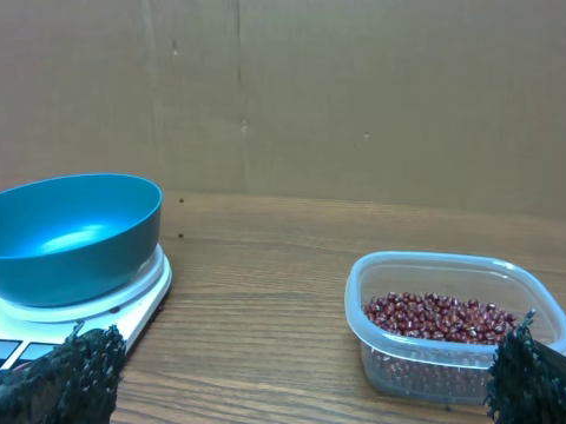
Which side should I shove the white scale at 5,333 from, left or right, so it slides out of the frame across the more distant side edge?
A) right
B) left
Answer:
B
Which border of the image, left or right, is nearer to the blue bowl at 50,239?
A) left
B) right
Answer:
A
